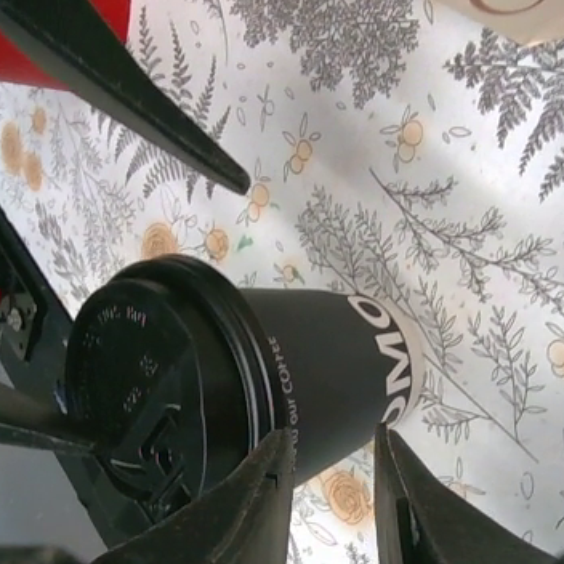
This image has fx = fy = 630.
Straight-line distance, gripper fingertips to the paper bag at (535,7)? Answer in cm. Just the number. 13.5
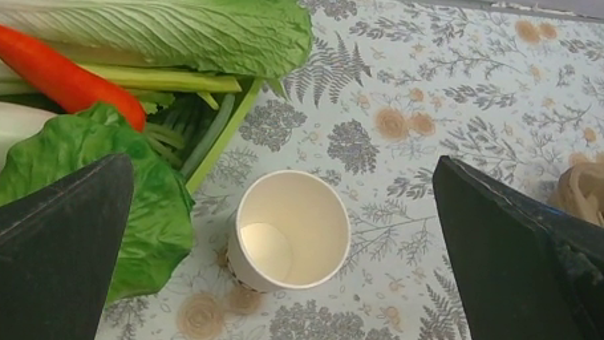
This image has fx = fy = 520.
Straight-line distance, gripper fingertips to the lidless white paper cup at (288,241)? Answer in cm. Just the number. 34.9
